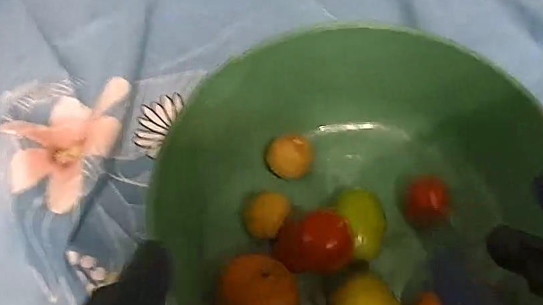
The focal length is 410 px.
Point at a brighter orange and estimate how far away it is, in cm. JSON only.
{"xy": [258, 289], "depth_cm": 18.1}
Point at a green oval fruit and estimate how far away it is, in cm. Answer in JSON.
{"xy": [355, 205], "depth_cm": 21.6}
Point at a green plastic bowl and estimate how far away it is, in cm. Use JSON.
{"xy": [388, 105], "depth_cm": 25.5}
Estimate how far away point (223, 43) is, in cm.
31.9
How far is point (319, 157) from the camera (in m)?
0.252
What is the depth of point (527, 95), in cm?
19.8
